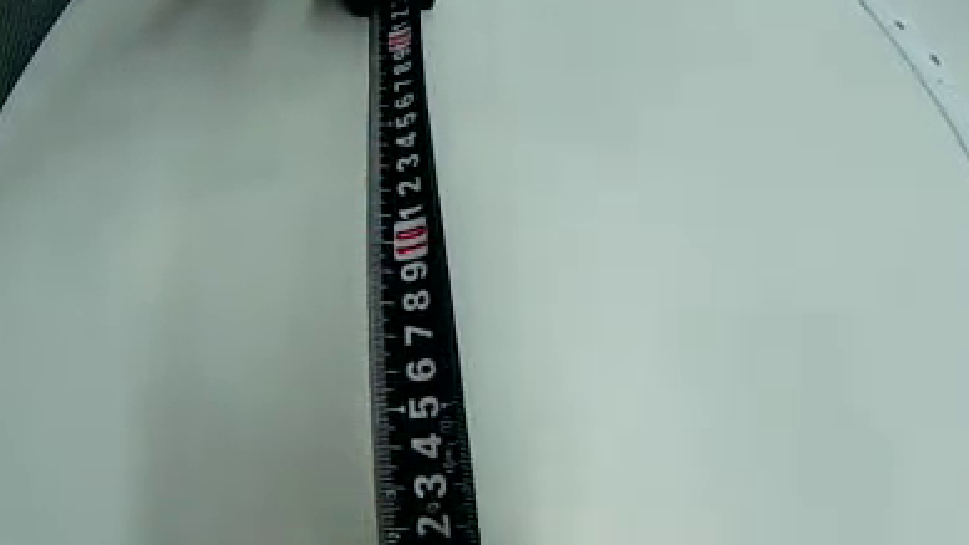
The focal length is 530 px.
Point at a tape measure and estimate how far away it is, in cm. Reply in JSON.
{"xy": [429, 543], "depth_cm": 11.5}
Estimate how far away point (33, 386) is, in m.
0.15
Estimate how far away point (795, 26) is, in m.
0.21
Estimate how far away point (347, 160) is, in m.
0.18
